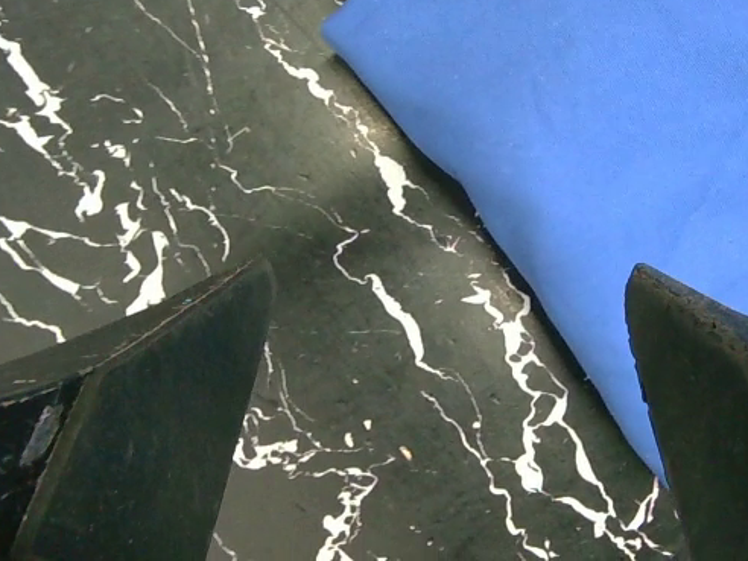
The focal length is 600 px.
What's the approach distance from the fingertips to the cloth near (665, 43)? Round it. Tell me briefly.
The gripper's remaining advance to be level with the cloth near (665, 43) is 4 inches.
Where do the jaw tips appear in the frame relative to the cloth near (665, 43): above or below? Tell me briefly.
The jaw tips appear below the cloth near (665, 43) in the frame.
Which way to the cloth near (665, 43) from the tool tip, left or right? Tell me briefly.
The side of the gripper that the cloth near (665, 43) is on is the right.
